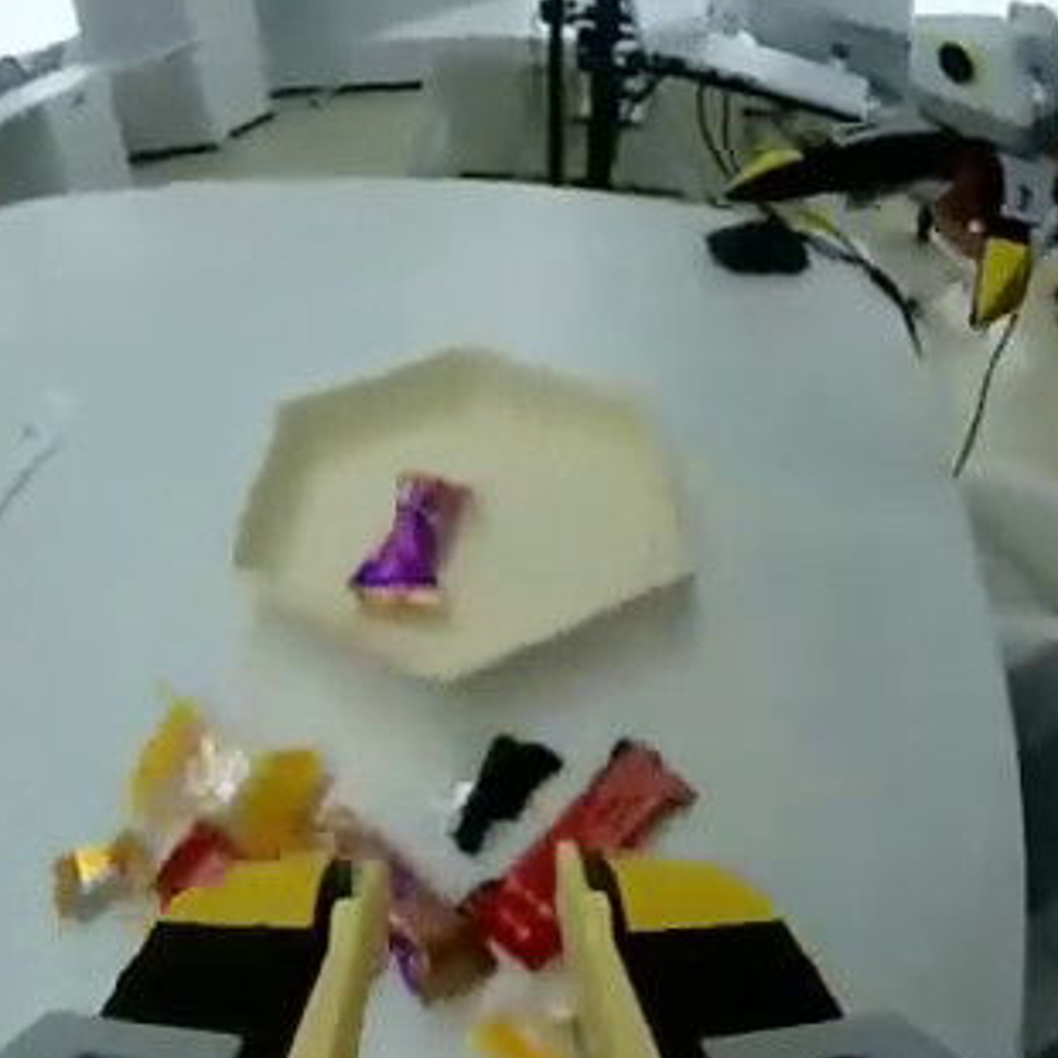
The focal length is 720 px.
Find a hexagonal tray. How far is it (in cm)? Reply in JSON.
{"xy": [568, 534], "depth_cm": 34.5}
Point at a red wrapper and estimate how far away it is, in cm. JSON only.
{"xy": [636, 790], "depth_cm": 24.6}
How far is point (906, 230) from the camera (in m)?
2.44
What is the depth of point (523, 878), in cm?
22.6
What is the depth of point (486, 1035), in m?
0.19
